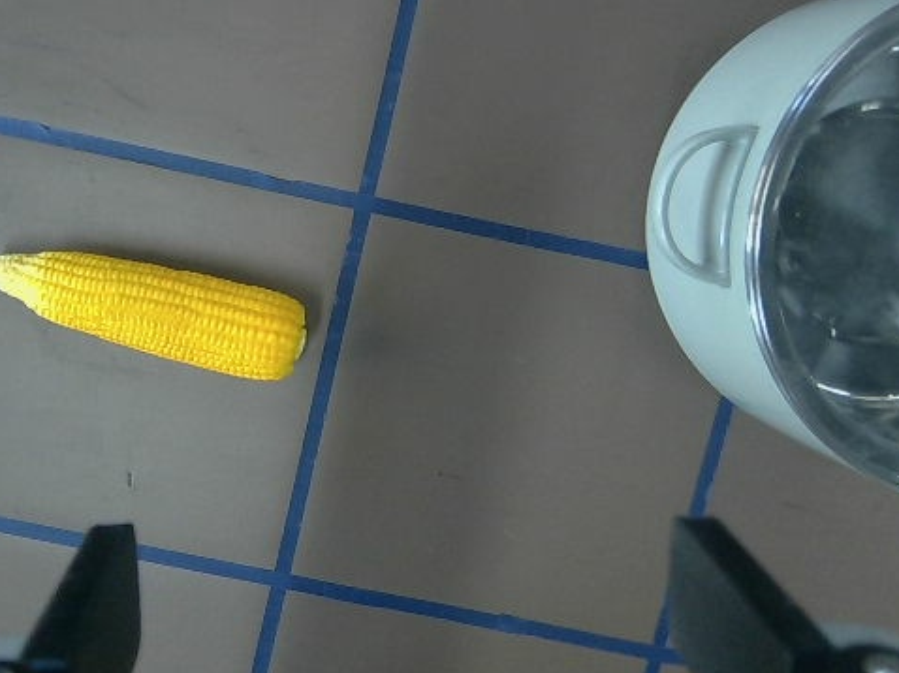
**If the image is cropped to the columns between its left edge and the lid's center, is the corn's center inside the crop?
A: yes
B: no**
A: yes

**With the picture turned half a revolution, where would the gripper lie relative to the corn, right or left?
A: right
B: left**
B: left

**If x were measured leftward from the right edge, which of the lid and the image centre would have the higher x, the centre or the object?
A: the object
B: the centre**
B: the centre

